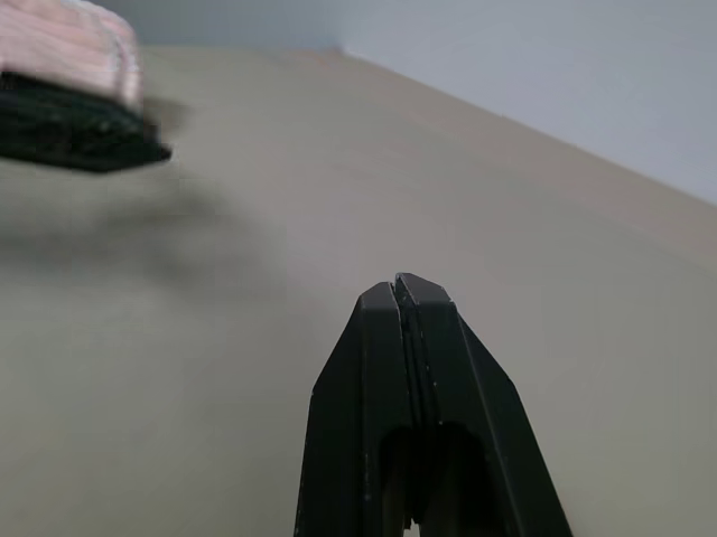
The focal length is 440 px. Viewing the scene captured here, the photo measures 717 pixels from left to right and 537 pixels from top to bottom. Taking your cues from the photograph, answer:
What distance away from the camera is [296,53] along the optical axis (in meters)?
0.797

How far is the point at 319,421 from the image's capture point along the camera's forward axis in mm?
61

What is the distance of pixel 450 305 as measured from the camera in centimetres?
7.6

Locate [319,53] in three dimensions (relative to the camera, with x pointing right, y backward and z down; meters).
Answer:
(-0.064, -0.824, -0.403)

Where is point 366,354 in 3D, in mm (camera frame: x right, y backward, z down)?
(2, -68, 13)

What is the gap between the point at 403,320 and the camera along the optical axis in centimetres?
7.5

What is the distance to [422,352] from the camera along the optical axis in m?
0.068

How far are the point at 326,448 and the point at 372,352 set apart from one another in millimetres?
16

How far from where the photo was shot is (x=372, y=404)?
0.061m

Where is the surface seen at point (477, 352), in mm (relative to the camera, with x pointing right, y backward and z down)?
(19, -70, 13)

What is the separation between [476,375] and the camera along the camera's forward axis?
65 millimetres

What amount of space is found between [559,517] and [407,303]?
38 millimetres

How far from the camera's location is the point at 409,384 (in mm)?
65

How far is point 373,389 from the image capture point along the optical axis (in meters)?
0.063

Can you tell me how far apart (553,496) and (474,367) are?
0.063ft

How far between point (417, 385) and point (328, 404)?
13mm
